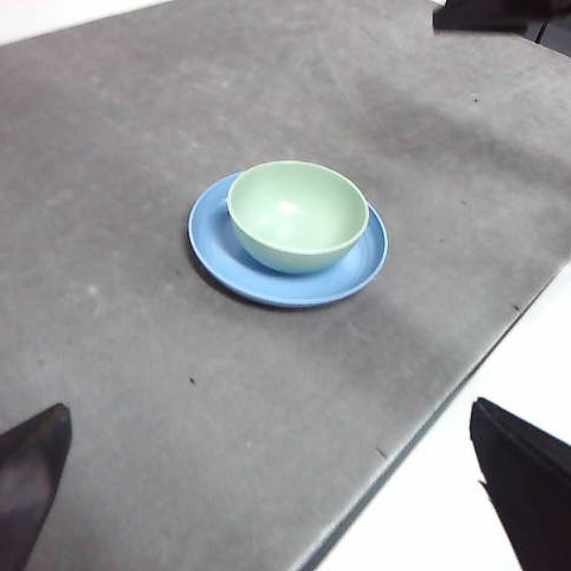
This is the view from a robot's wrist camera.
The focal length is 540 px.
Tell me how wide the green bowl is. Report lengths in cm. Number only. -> 13.1
